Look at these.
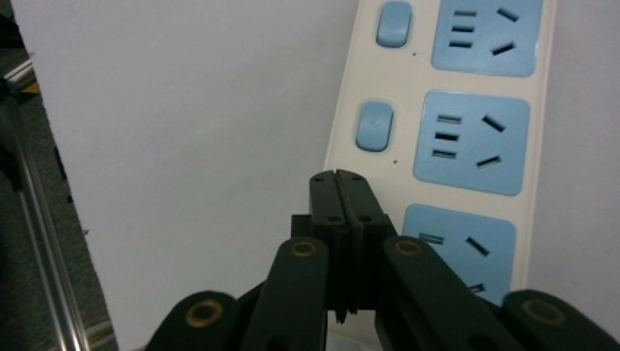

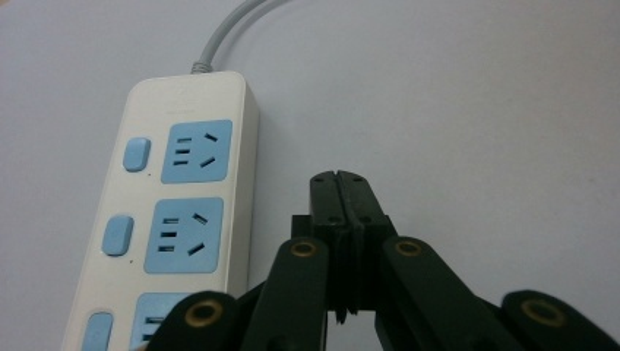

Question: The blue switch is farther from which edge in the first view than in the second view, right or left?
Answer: left

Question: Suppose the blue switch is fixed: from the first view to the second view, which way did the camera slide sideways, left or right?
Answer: right

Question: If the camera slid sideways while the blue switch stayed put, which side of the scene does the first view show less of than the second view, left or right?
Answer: right

